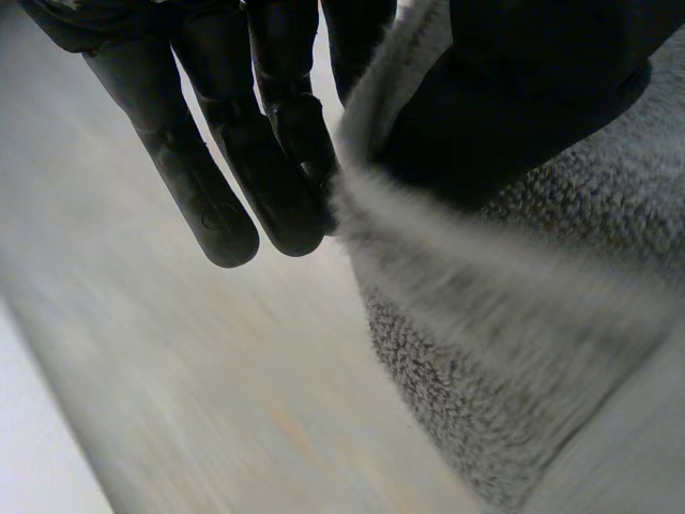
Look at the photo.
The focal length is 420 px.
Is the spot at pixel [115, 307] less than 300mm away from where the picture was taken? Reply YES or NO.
NO.

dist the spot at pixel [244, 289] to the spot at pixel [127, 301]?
The direct distance between the spot at pixel [244, 289] and the spot at pixel [127, 301] works out to 166mm.

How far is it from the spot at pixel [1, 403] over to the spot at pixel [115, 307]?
The estimated distance from the spot at pixel [115, 307] to the spot at pixel [1, 403] is 187mm.

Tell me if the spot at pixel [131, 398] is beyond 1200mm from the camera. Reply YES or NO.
NO.

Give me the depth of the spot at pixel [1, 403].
The spot at pixel [1, 403] sits 553mm from the camera.

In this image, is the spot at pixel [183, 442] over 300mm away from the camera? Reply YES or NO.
YES.

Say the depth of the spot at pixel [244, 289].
The z-distance from the camera to the spot at pixel [244, 289] is 568mm.

